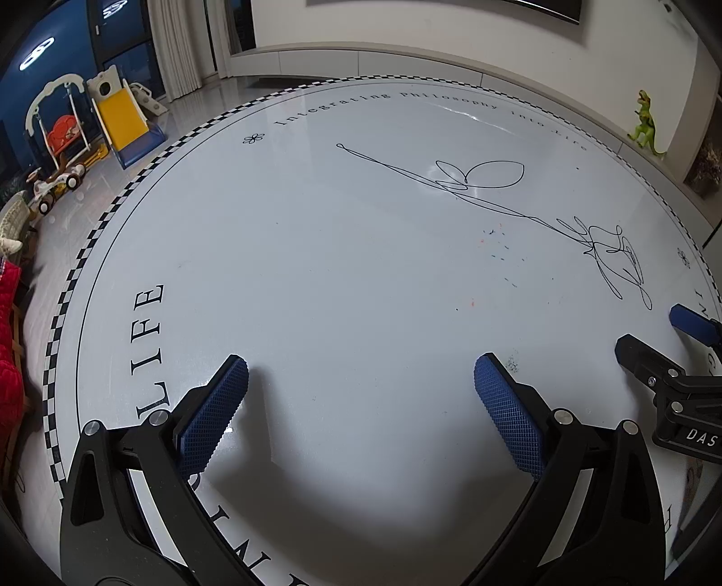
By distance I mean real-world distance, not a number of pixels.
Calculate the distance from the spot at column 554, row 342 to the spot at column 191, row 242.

approximately 22.3 centimeters

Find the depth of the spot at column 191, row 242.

approximately 15.7 centimeters

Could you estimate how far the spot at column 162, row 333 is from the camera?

approximately 12.0 centimeters

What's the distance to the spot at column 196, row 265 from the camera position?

approximately 14.6 centimeters

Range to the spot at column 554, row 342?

approximately 11.8 centimeters

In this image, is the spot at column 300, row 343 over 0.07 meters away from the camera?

yes

